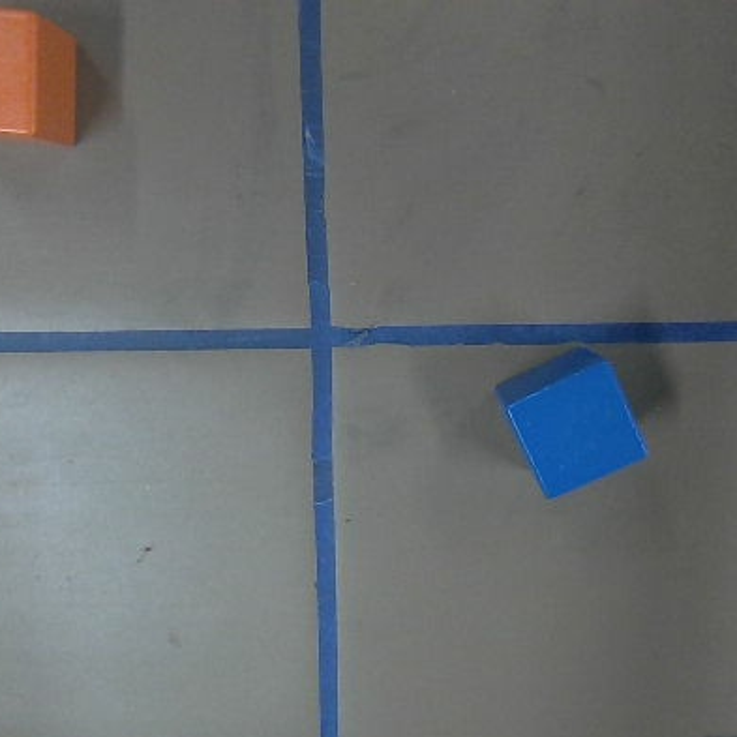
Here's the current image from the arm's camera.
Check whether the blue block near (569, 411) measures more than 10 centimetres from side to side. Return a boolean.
False
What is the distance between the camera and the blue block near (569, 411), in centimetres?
38.5 centimetres
